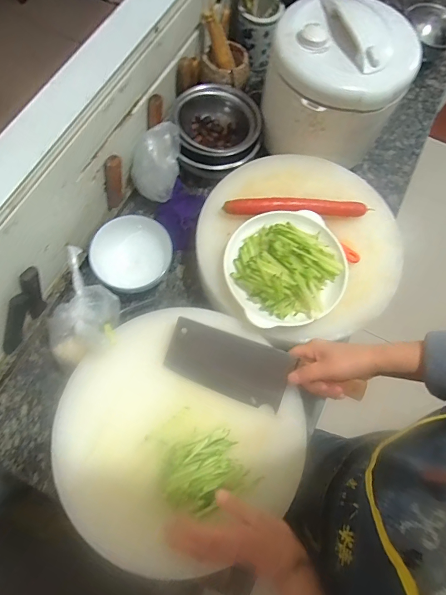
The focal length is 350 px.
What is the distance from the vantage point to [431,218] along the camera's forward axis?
1.837m

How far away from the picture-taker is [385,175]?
818 mm

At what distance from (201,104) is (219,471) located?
712 millimetres

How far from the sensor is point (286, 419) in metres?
0.531

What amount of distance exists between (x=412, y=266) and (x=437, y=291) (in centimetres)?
18.1

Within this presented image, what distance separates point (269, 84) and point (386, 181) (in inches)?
13.91

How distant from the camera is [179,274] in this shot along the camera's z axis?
27.97 inches

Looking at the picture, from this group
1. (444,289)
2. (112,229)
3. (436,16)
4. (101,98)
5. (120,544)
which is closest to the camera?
(120,544)

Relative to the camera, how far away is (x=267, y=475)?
50.2cm

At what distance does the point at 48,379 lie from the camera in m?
0.627

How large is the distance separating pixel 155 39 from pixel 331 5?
315mm

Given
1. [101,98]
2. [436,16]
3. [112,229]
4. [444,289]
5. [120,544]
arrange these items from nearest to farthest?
[120,544]
[101,98]
[112,229]
[436,16]
[444,289]

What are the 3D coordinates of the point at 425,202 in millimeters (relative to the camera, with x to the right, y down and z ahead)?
(1060, -497, 1838)

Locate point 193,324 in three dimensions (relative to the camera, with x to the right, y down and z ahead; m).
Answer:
(-0.046, 0.042, 0.543)

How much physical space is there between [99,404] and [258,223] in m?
0.390

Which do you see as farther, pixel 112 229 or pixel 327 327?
pixel 112 229

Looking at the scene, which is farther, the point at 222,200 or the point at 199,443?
the point at 222,200

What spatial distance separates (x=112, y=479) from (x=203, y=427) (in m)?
0.144

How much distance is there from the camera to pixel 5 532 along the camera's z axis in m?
0.775

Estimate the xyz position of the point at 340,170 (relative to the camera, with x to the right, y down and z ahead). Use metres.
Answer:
(0.228, -0.247, 0.684)

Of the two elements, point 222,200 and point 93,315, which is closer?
point 93,315

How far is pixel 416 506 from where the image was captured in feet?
0.863

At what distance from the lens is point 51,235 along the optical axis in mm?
591
